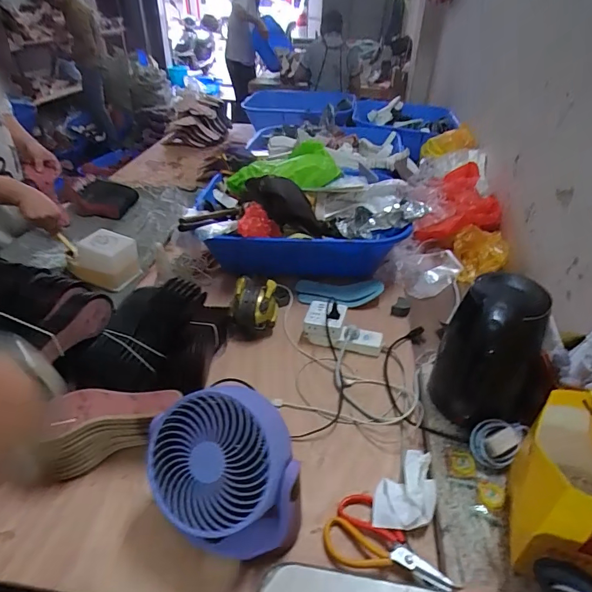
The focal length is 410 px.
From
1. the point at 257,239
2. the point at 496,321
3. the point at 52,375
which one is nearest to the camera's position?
the point at 52,375

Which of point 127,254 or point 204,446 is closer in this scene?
point 204,446

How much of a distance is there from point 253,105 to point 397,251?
1160mm

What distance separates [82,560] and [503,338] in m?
0.672

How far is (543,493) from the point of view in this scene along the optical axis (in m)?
0.468

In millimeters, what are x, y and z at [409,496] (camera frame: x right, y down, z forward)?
(173, 306, 627)

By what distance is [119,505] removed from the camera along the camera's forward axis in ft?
2.093

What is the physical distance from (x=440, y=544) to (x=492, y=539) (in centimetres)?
7.3

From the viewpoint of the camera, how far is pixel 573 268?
2.838ft

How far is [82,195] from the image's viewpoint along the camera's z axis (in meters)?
1.415

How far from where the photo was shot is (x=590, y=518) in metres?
0.444

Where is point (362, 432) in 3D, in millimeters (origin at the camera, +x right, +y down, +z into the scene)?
(123, 251, 754)

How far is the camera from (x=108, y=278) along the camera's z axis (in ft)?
3.541

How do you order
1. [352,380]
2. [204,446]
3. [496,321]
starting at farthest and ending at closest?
[352,380] → [496,321] → [204,446]

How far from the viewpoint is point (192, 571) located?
22.25 inches

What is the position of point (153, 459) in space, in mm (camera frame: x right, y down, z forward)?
(-186, 213, 534)

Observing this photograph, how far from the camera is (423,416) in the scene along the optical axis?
73.8cm

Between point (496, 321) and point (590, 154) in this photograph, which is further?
point (590, 154)

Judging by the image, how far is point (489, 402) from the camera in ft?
2.106

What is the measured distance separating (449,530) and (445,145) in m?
1.543

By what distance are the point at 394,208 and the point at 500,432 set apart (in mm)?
573

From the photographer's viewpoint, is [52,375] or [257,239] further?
[257,239]

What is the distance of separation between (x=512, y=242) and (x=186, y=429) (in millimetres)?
1096
